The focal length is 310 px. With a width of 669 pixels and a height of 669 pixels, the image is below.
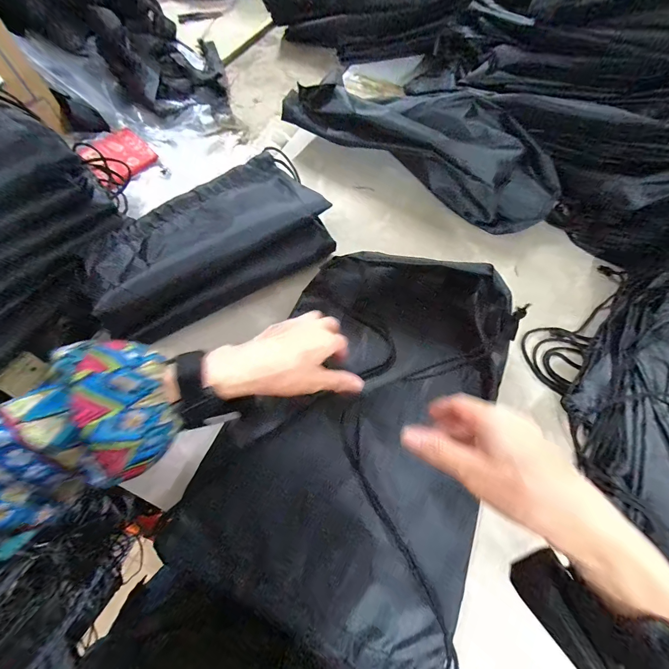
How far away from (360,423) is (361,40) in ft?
2.45

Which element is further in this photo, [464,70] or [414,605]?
[464,70]

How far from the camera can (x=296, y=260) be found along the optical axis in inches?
16.66

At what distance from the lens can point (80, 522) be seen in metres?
0.57

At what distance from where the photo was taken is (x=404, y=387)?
378 millimetres

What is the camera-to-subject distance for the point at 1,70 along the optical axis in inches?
16.50

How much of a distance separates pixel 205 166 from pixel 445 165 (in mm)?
385

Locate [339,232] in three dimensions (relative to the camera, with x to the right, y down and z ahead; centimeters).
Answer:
(0.8, -15.4, 47.3)

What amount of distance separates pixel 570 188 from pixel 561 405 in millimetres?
322

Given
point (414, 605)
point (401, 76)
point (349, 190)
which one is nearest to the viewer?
point (414, 605)

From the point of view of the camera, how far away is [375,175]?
0.52 m

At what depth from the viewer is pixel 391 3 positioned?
57.4 cm

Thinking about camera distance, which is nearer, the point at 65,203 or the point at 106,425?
the point at 106,425

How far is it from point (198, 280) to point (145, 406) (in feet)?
0.61

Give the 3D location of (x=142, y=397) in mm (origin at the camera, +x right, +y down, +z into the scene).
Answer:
(-138, 45, 226)

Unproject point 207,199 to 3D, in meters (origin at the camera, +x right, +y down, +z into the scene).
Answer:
(-0.164, -0.175, 0.407)

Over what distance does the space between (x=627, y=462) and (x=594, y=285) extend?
0.819 ft

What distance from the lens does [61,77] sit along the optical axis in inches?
19.35

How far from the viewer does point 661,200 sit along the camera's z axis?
41.5 centimetres

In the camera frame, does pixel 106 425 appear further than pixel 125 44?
No

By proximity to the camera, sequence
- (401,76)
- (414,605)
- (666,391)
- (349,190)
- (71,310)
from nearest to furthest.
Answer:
(414,605) → (666,391) → (71,310) → (349,190) → (401,76)

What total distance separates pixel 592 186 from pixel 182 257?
562mm

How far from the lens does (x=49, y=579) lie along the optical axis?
0.53 meters
